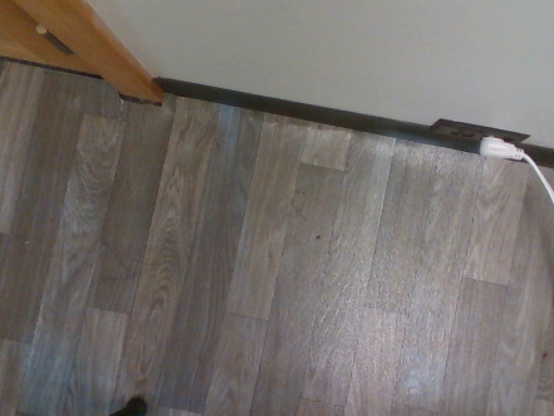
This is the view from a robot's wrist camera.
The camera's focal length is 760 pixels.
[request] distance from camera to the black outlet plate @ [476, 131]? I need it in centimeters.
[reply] 110.7 cm
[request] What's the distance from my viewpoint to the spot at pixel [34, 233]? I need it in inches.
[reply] 49.2 in
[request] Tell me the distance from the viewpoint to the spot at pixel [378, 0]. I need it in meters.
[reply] 0.633 m
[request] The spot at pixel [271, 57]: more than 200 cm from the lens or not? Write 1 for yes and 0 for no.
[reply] 0
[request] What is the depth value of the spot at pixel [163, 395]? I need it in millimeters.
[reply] 1244 mm
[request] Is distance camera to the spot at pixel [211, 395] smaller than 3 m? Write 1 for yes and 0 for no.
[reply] 1
